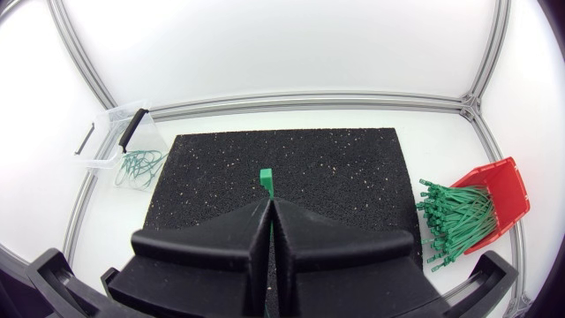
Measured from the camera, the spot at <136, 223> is 39.7 centimeters away.
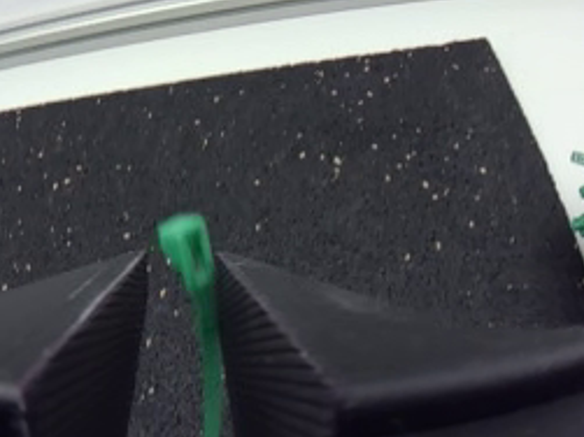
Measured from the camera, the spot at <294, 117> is 43.9 centimeters away.
